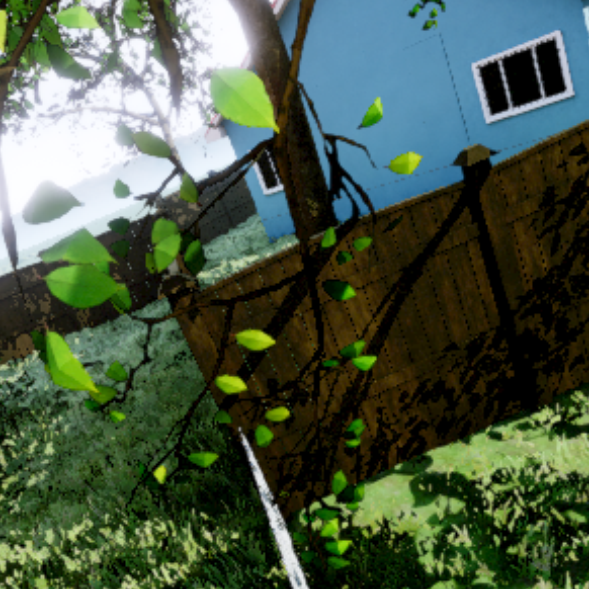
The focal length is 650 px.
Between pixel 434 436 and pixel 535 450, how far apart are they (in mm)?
954

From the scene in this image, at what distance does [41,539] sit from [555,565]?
5.96 metres

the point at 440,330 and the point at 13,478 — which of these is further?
the point at 13,478

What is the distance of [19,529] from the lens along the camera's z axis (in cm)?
758

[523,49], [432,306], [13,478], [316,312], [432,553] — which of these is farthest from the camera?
[523,49]

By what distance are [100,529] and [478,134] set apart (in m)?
13.4

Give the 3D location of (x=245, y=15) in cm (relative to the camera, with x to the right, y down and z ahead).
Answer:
(-60, -336, 835)

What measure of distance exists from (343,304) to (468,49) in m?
12.0

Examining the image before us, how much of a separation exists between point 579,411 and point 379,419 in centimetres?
194

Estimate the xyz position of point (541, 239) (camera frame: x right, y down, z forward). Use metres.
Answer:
(2.28, -0.47, 6.08)

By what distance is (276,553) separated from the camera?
220 inches

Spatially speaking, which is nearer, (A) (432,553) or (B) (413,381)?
(A) (432,553)

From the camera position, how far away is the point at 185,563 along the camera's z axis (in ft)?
18.8

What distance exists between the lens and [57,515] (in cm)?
752

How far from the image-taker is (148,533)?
254 inches

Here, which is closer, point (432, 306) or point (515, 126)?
point (432, 306)

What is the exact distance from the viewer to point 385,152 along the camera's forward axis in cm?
1781

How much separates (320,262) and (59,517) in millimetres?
4634

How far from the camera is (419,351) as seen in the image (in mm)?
6059

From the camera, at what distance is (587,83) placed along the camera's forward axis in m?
14.8

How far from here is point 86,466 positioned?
8581mm

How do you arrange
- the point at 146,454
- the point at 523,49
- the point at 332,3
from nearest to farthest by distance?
1. the point at 146,454
2. the point at 523,49
3. the point at 332,3

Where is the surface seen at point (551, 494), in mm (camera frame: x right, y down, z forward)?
(1962, 1549, 4820)
